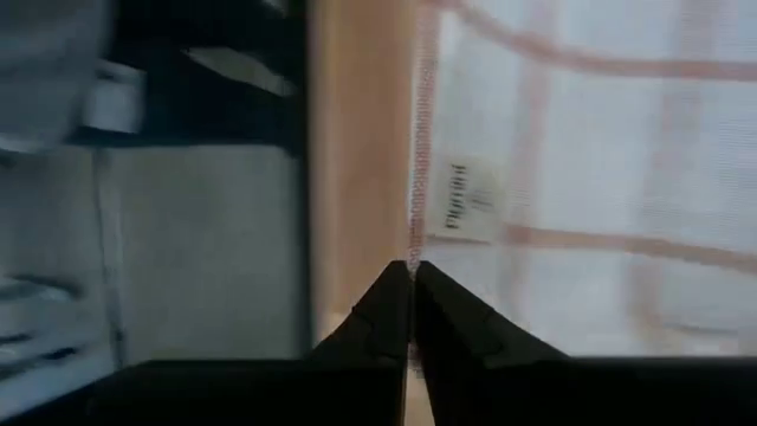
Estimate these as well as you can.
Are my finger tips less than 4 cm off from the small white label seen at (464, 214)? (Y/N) N
